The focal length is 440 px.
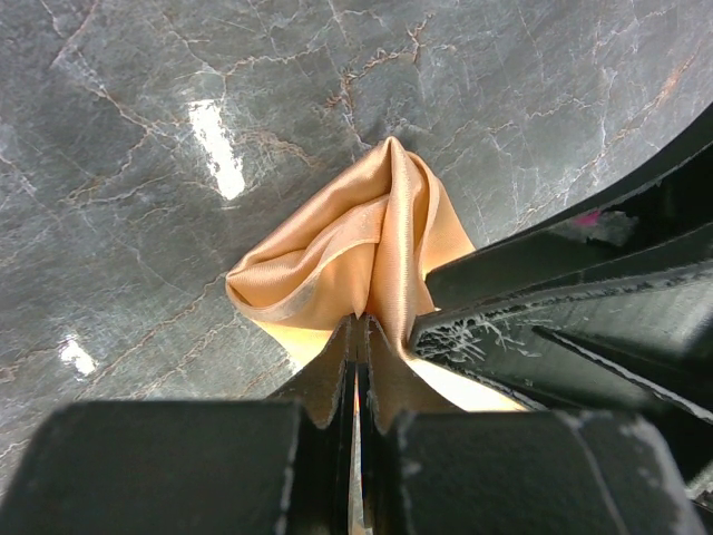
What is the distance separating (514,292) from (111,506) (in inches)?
4.21

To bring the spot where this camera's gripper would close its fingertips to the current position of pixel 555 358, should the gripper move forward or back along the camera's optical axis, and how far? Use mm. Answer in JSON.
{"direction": "back", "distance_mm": 29}

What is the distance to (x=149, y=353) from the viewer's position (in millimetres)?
146

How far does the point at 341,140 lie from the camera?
15.2 centimetres

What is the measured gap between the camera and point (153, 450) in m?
0.03

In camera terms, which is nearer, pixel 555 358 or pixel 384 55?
pixel 555 358

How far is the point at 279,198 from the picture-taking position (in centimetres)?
14.8

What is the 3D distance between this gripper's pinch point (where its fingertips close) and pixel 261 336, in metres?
0.04

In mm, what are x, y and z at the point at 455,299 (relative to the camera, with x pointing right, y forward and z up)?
(32, 150, -10)

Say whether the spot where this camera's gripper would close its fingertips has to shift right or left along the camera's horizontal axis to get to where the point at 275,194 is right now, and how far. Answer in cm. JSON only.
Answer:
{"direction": "left", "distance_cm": 2.8}

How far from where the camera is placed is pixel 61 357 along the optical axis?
130 millimetres

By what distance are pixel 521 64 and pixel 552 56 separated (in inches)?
0.76

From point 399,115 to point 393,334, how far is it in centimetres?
8.1

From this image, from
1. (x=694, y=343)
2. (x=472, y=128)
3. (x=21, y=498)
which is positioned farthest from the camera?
(x=472, y=128)

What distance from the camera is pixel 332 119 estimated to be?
0.15 metres

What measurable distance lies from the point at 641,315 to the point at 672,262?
1.6cm

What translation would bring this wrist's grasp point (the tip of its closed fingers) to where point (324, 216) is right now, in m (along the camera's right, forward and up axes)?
(-0.011, 0.001, 0.037)

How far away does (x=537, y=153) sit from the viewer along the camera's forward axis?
0.21 meters

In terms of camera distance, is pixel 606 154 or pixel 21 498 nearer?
pixel 21 498

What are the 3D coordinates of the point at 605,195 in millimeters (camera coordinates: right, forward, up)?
(75, 134, 23)

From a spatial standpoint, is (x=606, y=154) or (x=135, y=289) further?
(x=606, y=154)

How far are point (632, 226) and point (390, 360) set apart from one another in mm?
86

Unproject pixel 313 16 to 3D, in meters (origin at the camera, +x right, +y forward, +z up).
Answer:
(-0.015, 0.129, 0.076)

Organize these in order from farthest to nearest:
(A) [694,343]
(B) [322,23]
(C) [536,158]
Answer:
(C) [536,158] > (B) [322,23] > (A) [694,343]

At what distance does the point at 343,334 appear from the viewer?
122 millimetres

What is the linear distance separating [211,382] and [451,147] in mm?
133

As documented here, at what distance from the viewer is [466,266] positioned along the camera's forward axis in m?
0.15
